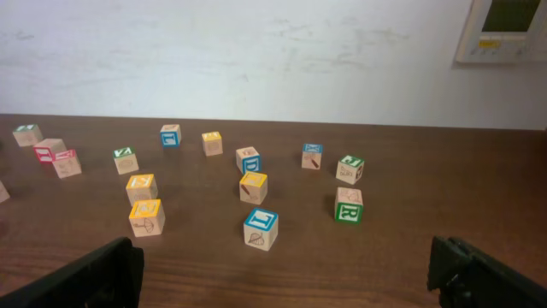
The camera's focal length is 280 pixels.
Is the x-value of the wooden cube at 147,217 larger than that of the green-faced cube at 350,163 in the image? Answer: no
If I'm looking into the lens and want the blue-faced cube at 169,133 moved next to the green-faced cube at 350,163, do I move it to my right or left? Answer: left
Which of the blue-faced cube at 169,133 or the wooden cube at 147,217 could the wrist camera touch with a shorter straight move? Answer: the wooden cube
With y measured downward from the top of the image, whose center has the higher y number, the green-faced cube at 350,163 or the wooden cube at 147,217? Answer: the wooden cube
